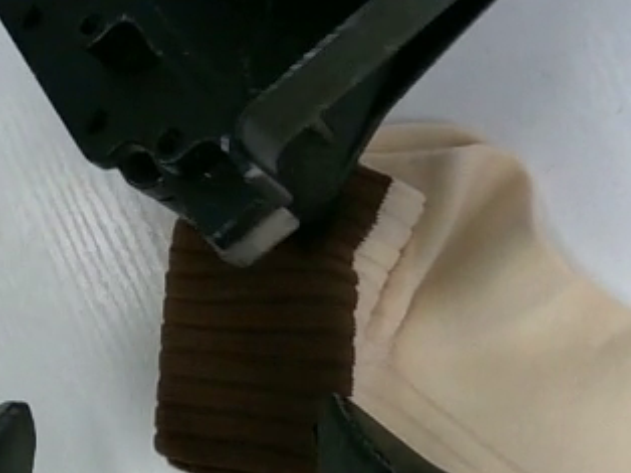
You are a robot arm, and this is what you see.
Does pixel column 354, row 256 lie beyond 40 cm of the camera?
No
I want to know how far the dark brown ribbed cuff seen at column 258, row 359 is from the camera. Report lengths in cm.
17.6 cm
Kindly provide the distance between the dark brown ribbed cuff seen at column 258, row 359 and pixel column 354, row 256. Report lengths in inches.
1.2 in
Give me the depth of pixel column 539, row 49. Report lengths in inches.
7.9 in
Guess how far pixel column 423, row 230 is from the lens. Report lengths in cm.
19.5 cm
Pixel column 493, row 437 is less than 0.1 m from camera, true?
No
